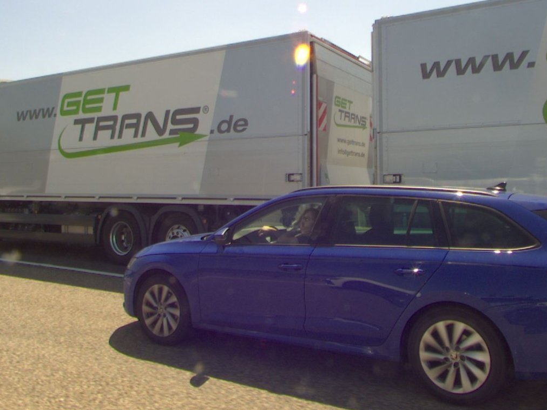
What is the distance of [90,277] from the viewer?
8691 millimetres

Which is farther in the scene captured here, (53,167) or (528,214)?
(53,167)

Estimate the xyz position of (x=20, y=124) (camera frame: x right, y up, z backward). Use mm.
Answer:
(-5463, 1677, -11425)

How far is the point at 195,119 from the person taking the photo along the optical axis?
29.0ft

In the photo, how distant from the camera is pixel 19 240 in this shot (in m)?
13.8

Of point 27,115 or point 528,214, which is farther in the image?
point 27,115

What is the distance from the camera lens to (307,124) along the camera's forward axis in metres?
7.71

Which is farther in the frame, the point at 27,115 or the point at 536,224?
the point at 27,115

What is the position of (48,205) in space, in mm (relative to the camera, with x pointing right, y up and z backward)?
(-5152, -3, -12196)

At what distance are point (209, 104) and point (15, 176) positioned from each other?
17.6 ft

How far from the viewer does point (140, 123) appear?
9.53 meters

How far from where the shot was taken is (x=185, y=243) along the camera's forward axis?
196 inches

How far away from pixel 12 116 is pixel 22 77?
3.39 ft

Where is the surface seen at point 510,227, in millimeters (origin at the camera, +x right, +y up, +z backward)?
(1598, -148, -3582)

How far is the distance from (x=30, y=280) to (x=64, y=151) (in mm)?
3234

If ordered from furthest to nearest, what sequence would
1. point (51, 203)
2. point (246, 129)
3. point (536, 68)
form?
point (51, 203), point (246, 129), point (536, 68)

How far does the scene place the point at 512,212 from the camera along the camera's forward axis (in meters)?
3.66

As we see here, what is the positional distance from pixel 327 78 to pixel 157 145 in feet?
10.8

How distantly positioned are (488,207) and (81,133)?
8.56 metres

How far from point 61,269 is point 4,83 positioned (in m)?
4.78

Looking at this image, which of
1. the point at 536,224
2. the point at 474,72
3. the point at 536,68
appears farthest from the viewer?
the point at 474,72

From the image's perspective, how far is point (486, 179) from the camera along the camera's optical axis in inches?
254

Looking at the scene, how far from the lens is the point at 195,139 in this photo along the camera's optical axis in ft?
29.1
